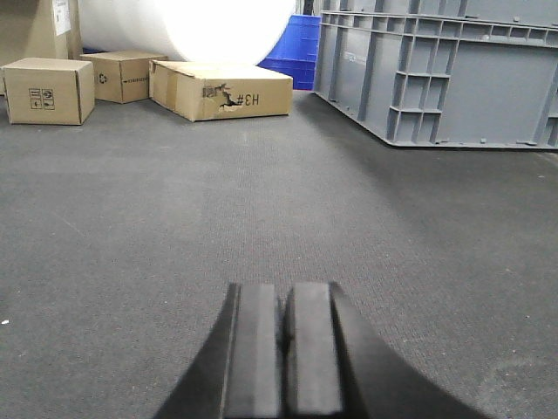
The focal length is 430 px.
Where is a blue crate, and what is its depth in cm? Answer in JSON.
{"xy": [301, 70], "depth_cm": 154.9}
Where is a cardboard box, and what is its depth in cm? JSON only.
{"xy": [198, 91], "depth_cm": 85.4}
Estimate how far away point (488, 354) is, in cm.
32.0
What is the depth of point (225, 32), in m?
1.129
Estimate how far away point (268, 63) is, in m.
1.505
